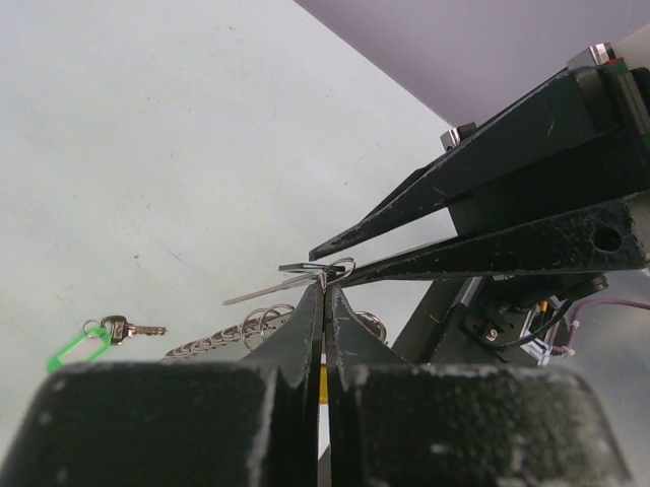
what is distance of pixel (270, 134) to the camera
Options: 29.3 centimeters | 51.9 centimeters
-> 51.9 centimeters
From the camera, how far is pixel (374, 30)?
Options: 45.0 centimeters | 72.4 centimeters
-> 72.4 centimeters
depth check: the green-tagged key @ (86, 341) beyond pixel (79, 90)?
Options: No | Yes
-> No
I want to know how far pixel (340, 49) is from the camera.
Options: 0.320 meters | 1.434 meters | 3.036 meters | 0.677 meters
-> 0.677 meters
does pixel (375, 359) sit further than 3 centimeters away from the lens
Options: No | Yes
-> Yes
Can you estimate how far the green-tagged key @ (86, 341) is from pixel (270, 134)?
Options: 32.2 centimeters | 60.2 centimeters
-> 32.2 centimeters
